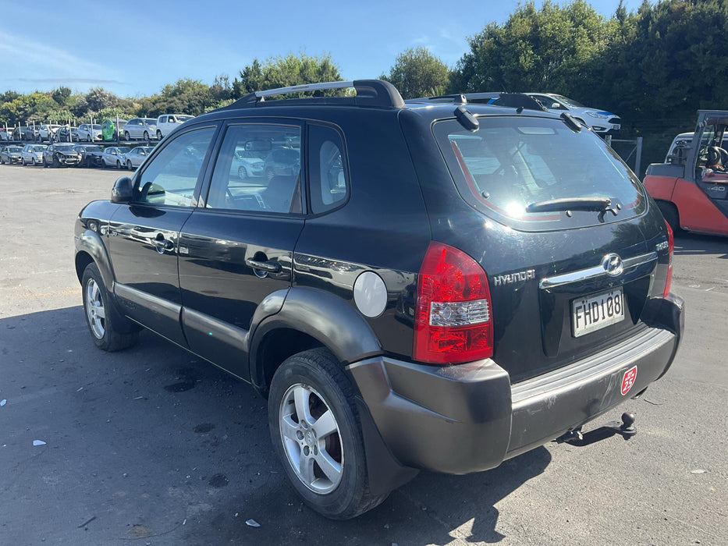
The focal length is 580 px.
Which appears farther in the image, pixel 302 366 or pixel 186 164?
pixel 186 164

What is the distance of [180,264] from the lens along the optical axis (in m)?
3.55

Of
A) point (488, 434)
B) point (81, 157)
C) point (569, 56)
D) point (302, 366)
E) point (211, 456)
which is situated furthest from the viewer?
point (81, 157)

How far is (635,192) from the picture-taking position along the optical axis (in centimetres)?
316

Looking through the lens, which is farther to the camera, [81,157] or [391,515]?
[81,157]

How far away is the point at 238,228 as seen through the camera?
10.2ft

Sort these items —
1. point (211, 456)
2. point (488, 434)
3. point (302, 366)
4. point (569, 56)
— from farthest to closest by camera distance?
point (569, 56) > point (211, 456) > point (302, 366) > point (488, 434)

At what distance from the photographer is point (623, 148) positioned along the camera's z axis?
17.4 m

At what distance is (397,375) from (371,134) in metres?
1.09

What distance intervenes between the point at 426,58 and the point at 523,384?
1678 inches

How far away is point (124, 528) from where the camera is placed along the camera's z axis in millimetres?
2711

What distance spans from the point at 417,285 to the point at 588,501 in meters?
1.52

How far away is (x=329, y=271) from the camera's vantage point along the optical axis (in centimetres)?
254

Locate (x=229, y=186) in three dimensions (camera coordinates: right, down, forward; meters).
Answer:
(-0.79, -0.51, 3.38)

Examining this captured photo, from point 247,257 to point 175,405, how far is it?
5.14ft

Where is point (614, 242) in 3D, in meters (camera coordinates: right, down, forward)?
(1.16, -0.14, 2.69)

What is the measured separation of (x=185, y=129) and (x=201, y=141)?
0.97 ft

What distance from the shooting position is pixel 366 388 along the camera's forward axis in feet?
7.79

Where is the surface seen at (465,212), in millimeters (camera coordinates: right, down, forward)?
(408, -243, 2334)

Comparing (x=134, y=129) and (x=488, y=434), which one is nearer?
(x=488, y=434)

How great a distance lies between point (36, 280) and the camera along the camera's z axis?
7.47 meters

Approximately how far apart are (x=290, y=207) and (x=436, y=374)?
3.95 ft

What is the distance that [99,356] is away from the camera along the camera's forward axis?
4906 millimetres
